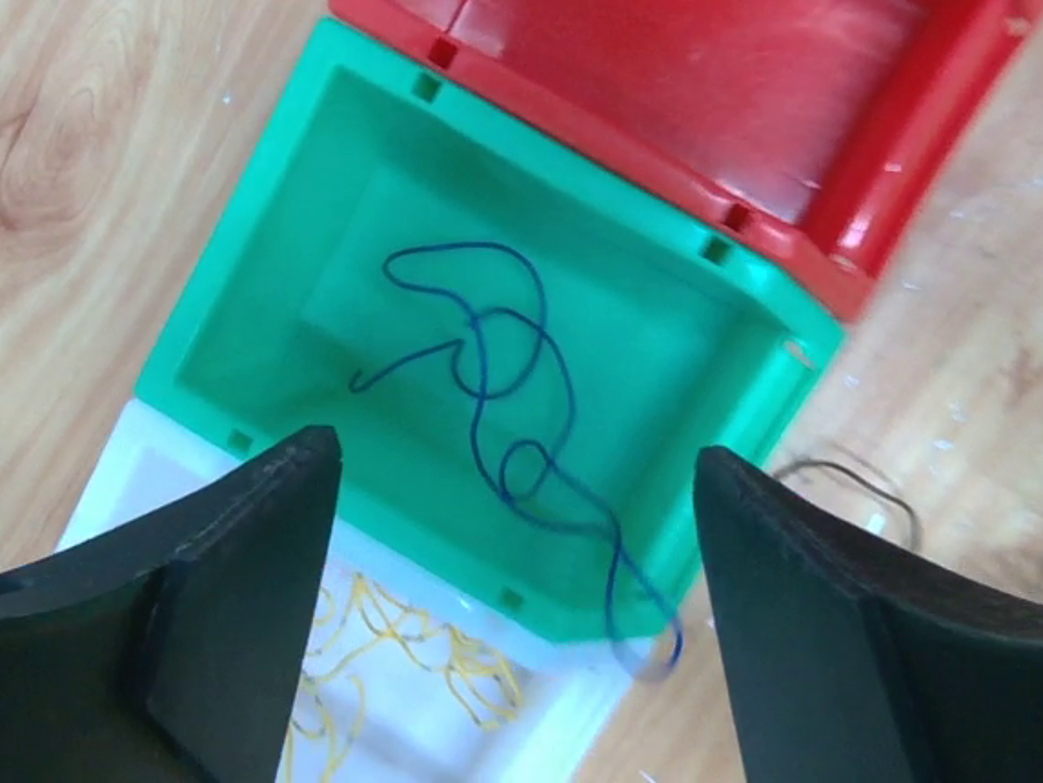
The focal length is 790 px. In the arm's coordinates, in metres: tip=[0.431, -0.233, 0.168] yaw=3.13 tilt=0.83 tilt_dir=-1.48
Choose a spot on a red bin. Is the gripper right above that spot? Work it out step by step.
Red bin: pixel (758, 53)
Where the gripper would land: (561, 388)
Error right in the image ≈ 0.067 m
Error up in the image ≈ 0.120 m
Image right, in the arm's axes = (cos(yaw), sin(yaw)) = (cos(3.13), sin(3.13)) = (-1.000, 0.012)
Image up, in the arm's axes = (-sin(yaw), cos(yaw)) = (-0.012, -1.000)
Move = error right · image right + error up · image up = 0.067 · (-1.000, 0.012) + 0.120 · (-0.012, -1.000) = (-0.068, -0.119) m
New position = tip + move = (0.431, -0.233) + (-0.068, -0.119) = (0.363, -0.352) m
Distance to move = √((-0.068)² + (-0.119)²) = 0.137 m
Lined up (within 0.02 m)? 0.137 ≥ 0.02, so no
